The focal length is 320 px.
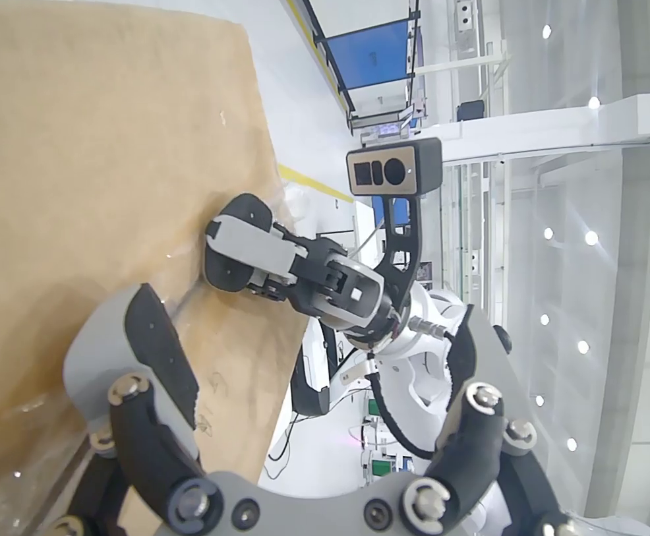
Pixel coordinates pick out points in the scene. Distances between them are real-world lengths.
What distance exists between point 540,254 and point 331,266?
716.7 centimetres

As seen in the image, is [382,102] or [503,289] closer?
[382,102]

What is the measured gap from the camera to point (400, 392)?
1.036ft

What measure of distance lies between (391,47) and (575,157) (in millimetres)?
4078

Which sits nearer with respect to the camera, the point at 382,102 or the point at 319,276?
the point at 319,276

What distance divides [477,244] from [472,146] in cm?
204.1

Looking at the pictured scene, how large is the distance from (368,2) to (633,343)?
6238 mm

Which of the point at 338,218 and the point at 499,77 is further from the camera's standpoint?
the point at 499,77

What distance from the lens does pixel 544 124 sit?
5306 mm

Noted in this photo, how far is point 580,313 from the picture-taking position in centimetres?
548.3

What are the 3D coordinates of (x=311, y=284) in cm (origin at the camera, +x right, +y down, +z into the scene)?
(-0.8, 1.0, 19.1)

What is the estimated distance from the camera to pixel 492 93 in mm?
6094

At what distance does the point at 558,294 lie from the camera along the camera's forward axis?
578.5 cm

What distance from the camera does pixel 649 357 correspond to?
478.0cm

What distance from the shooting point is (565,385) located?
5.697 metres

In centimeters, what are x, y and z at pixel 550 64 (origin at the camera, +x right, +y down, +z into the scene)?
(358.9, -325.4, 510.4)

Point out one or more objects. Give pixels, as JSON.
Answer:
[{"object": "cardboard", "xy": [49, 142]}]

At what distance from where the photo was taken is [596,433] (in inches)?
205.22
